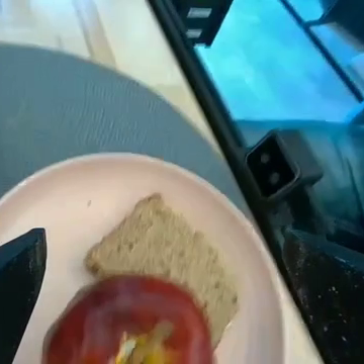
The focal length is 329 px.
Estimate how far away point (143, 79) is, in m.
0.331
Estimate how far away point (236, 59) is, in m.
1.810
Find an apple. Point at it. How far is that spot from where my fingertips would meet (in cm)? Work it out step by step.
Where the fingertips would meet: at (164, 243), depth ≈ 11.0 cm
Apple: at (129, 323), depth ≈ 12.3 cm
Forward = object depth - fingertip depth = 12.3 - 11.0 = 1.3 cm
Right of the fingertips ≈ -1.2 cm
Down from the fingertips ≈ 3.3 cm
Distance = sqrt(forward^2 + right^2 + down^2) = sqrt(1.3^2 + (-1.2)^2 + 3.3^2) = 3.7 cm
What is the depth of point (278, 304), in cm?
20.7
